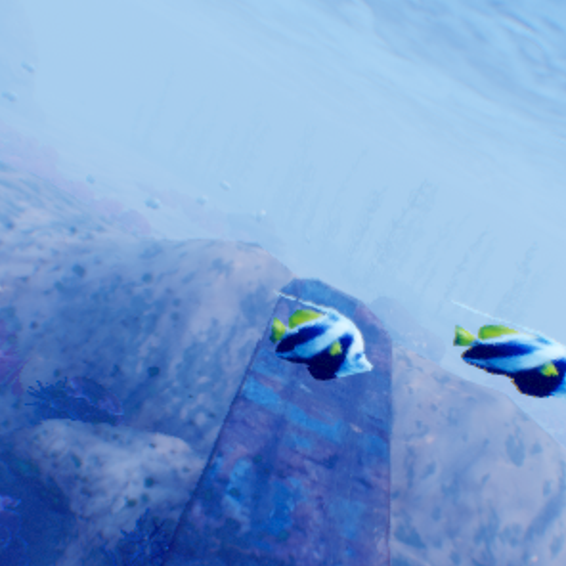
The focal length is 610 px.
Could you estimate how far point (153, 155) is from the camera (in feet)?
193

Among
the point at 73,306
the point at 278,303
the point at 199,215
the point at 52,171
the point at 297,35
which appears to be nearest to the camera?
the point at 278,303

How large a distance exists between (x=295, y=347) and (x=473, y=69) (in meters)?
29.8

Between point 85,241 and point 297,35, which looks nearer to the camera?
point 85,241

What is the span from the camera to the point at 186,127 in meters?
56.5

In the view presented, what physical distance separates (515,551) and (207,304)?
640 centimetres

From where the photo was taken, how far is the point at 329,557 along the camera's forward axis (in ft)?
20.8

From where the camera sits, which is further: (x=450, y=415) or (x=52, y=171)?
(x=52, y=171)

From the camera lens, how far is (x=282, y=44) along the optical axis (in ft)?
173

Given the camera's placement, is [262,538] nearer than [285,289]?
Yes

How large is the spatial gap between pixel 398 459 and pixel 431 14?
22.1 meters

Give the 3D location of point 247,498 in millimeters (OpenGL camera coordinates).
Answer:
(-384, -2391, -6475)

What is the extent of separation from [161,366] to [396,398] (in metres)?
3.91

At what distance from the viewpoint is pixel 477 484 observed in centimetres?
909

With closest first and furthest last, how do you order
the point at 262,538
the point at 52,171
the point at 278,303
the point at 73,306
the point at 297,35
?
the point at 262,538 < the point at 278,303 < the point at 73,306 < the point at 52,171 < the point at 297,35

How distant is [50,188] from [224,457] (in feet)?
38.2

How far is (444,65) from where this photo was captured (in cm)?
3249

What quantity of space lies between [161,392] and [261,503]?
3.79 meters

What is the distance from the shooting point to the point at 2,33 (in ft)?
138

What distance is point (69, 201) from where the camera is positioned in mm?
16214

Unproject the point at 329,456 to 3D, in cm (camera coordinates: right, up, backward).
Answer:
(57, -211, -710)

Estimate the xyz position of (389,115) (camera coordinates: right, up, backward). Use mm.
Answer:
(9844, 14643, -58352)

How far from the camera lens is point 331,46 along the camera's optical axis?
42.9 metres
